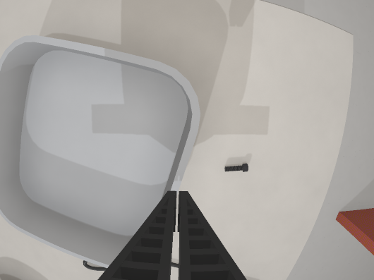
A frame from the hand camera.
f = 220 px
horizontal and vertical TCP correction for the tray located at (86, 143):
3 in left, 1 in up.
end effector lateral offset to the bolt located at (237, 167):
2 in right.
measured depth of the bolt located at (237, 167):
7 in.
